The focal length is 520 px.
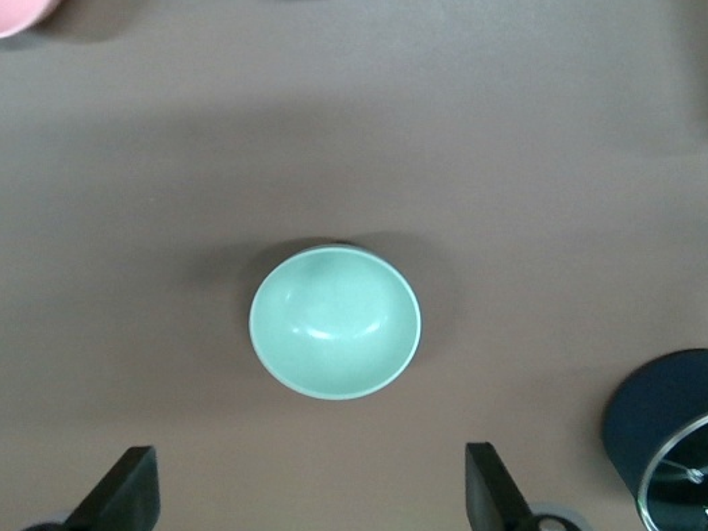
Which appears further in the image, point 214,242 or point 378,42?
point 214,242

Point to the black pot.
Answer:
[697,456]

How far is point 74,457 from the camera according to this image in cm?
53.2

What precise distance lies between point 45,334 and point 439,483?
1.356 ft

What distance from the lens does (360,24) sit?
373 mm

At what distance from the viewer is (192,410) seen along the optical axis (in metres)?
0.509

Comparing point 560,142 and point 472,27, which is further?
point 560,142

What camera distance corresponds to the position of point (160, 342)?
479 mm

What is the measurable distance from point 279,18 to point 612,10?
0.238m

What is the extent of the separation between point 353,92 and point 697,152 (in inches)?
10.76

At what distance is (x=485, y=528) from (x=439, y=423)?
401 mm

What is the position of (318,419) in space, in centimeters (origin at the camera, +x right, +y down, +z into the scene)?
(-3.5, 15.1, 51.3)

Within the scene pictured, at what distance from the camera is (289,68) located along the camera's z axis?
0.385 metres

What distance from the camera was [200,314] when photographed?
46.8 cm

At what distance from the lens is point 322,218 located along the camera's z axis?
432 millimetres

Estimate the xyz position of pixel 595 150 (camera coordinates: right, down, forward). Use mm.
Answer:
(188, -90, 408)

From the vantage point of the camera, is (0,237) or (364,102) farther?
(0,237)

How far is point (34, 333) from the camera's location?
1.561 feet
